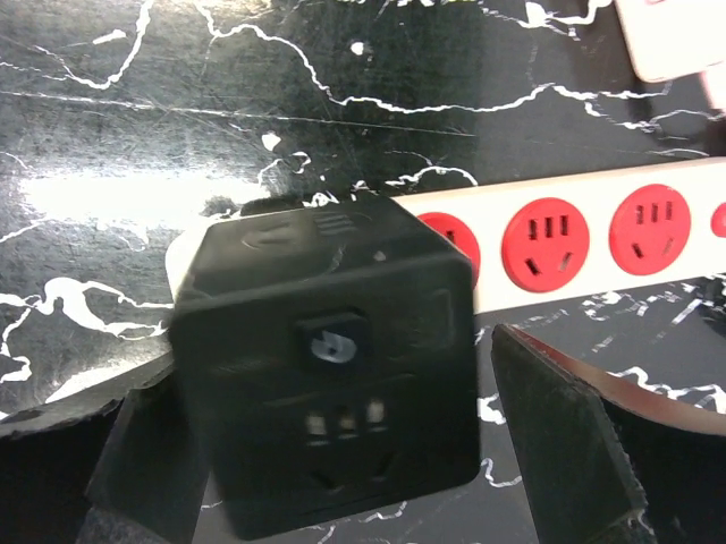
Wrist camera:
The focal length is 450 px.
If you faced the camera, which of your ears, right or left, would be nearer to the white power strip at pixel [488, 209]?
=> left
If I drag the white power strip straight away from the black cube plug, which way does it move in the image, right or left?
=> right
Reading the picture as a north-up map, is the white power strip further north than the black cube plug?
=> yes
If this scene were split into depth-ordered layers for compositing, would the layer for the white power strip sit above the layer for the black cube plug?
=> no
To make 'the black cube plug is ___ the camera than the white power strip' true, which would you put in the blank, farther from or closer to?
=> closer to
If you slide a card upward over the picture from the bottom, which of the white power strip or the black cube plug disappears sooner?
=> the black cube plug
